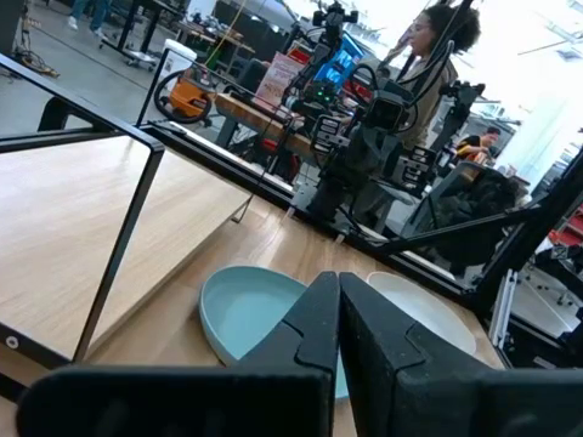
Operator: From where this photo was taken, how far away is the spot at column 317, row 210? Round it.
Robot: 77 cm.
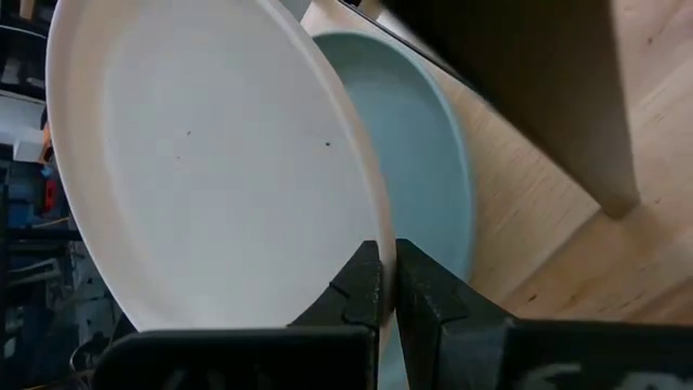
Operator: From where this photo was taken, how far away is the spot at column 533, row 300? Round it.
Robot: 17 cm.
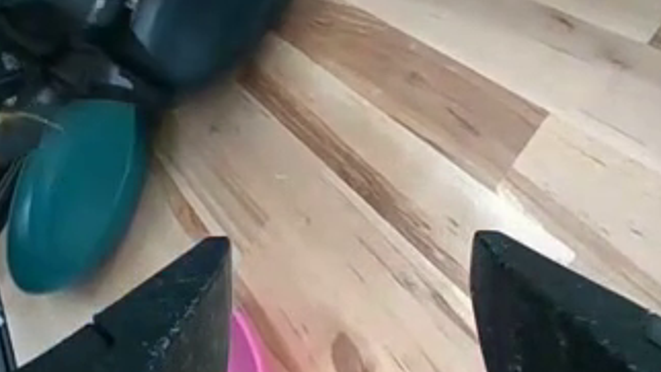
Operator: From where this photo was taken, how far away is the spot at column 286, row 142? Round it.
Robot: 43 cm.
